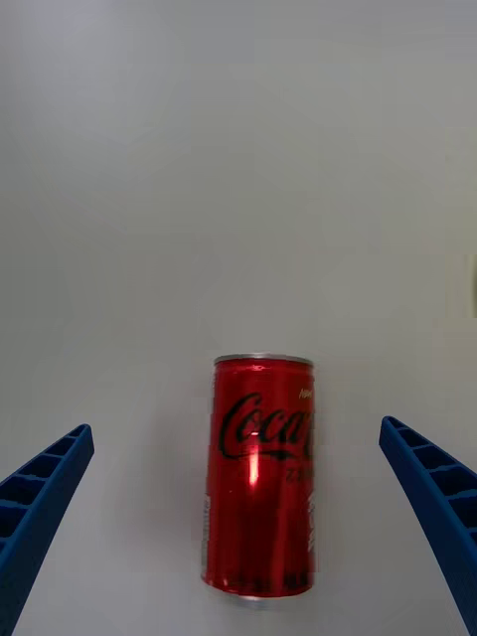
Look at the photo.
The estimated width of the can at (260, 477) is 0.048 metres.
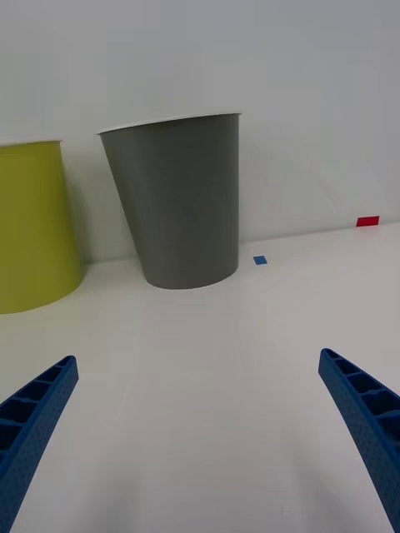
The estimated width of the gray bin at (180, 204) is 0.167 metres.
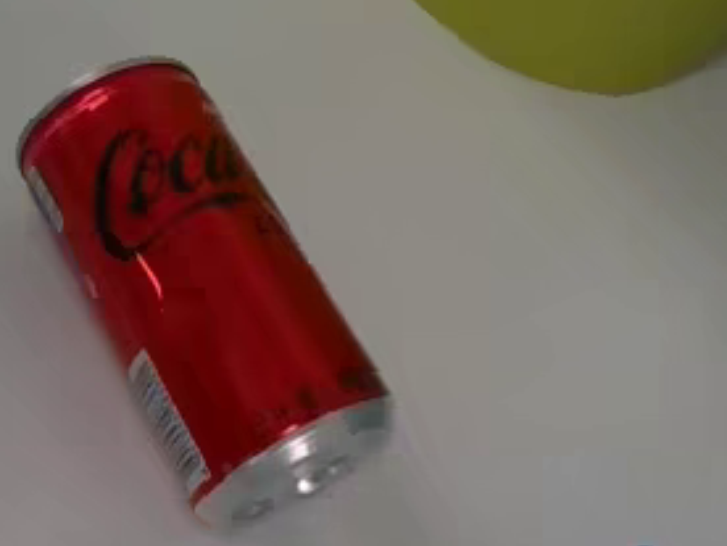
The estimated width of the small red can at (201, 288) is 0.049 metres.
